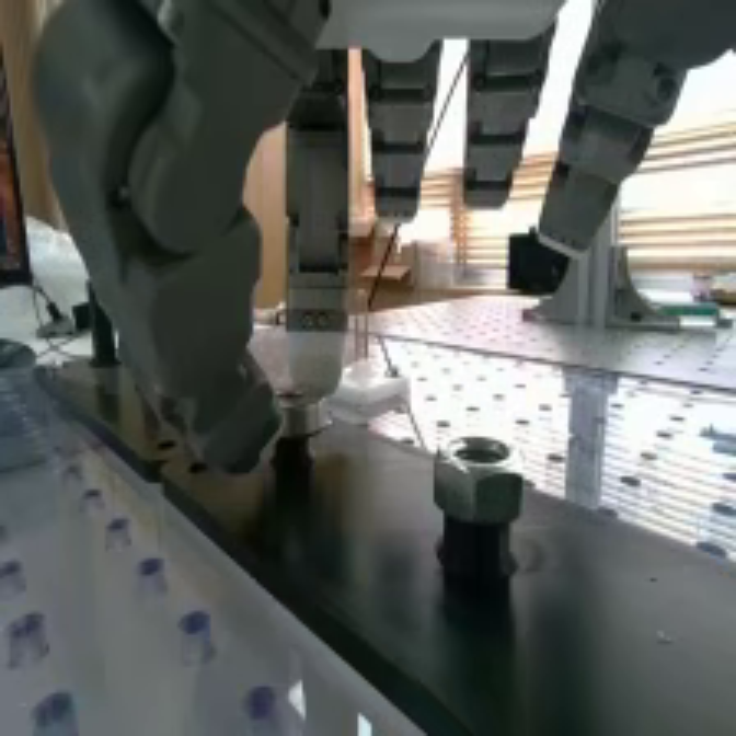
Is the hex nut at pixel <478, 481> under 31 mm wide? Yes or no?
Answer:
Yes
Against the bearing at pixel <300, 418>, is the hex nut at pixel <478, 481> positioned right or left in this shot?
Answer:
right
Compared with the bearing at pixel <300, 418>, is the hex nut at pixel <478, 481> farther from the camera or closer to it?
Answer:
closer
